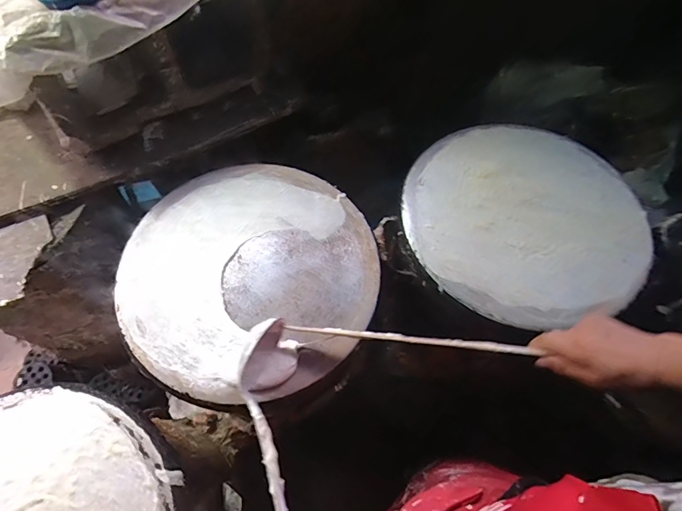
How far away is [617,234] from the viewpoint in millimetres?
642

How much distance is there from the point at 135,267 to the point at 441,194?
1.603ft

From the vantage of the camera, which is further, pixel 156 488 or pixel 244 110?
pixel 244 110

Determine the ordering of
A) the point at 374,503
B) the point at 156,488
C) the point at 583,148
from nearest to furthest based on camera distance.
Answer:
1. the point at 156,488
2. the point at 583,148
3. the point at 374,503

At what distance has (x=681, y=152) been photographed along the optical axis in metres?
0.95

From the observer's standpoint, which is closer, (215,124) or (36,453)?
(36,453)

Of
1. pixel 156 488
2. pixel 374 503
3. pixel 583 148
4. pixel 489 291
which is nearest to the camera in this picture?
pixel 156 488

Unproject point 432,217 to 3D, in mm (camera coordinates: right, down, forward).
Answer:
(146, -60, 652)

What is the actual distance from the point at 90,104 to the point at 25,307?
369 mm

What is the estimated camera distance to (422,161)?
70.8 centimetres

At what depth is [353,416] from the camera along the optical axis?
134.4cm

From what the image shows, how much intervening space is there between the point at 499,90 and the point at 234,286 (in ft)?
2.68

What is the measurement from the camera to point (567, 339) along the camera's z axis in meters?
0.48

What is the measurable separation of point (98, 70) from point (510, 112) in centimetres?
91.8

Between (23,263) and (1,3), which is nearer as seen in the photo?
(1,3)

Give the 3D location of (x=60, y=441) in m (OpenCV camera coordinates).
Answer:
(-0.346, 0.230, 0.494)

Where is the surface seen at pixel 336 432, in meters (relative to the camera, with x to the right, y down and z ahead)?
(-0.015, 0.595, 1.361)

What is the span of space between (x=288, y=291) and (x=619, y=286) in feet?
1.61

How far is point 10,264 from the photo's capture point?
0.61m

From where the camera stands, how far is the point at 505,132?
0.72 m

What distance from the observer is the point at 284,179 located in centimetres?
67.7

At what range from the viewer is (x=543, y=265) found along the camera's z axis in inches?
23.98

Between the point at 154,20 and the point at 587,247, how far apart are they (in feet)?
2.33
